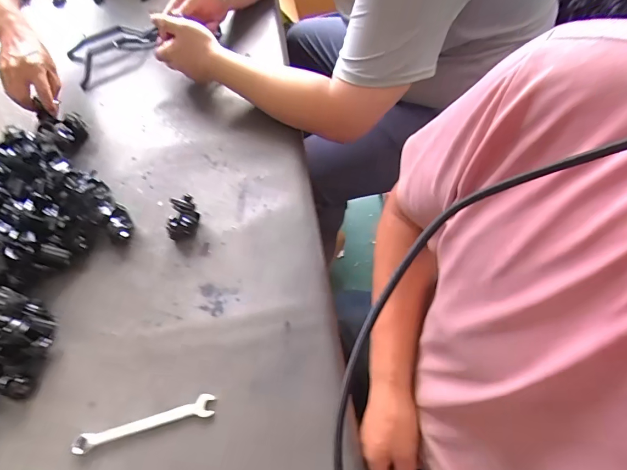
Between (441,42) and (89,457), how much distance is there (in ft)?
2.522

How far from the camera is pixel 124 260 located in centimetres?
57.8

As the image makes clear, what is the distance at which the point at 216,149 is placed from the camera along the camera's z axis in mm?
669

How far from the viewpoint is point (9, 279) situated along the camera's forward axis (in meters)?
0.546

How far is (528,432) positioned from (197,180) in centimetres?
55.2

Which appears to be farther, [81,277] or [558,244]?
[81,277]

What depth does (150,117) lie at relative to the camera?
70.9cm

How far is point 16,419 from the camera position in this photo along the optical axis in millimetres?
479

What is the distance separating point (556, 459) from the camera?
0.272 m

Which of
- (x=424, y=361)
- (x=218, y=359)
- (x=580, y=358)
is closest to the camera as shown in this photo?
(x=580, y=358)

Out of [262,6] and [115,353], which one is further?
[262,6]

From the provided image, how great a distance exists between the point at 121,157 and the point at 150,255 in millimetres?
205

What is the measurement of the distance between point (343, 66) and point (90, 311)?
0.512 m

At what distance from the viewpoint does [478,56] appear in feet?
2.260

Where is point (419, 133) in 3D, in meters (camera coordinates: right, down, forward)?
(0.120, -0.115, 0.436)

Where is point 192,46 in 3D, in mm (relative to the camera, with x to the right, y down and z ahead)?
(-194, -303, 621)

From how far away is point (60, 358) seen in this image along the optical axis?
50.8 cm

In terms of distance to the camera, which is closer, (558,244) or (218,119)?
(558,244)

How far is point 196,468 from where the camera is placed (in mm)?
448

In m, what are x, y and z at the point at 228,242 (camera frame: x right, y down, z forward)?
(-0.128, 0.011, 0.581)

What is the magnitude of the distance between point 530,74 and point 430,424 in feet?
1.168

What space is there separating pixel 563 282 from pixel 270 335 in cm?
36.1

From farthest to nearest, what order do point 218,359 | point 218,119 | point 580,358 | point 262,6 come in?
point 262,6
point 218,119
point 218,359
point 580,358
